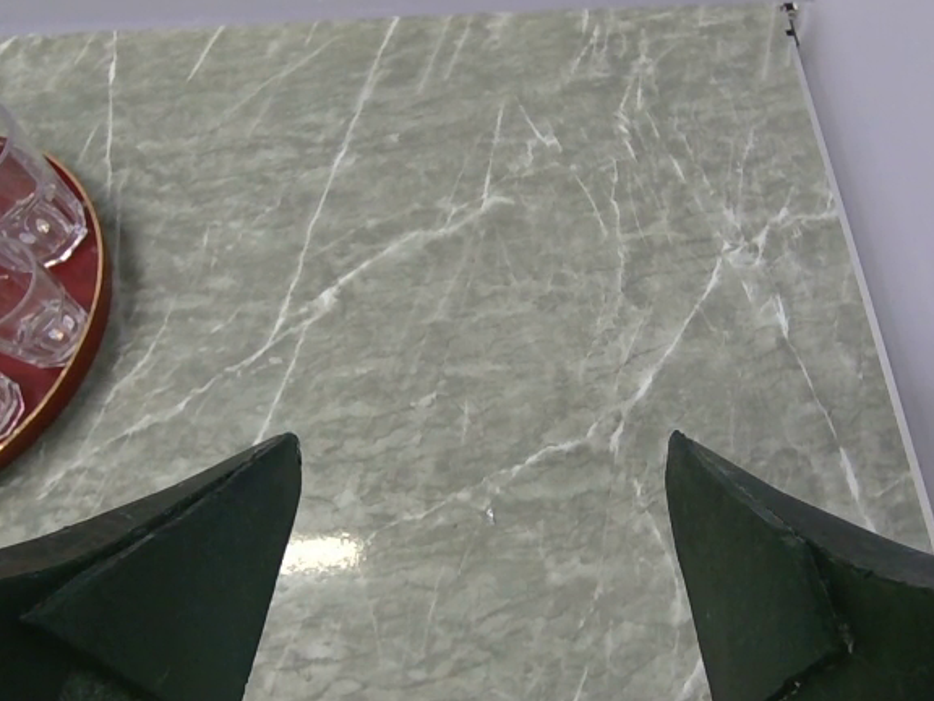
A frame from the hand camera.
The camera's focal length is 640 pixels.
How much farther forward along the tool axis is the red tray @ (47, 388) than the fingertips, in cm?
17.2 centimeters

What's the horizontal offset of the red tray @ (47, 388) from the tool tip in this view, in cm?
Left 29.3 centimeters

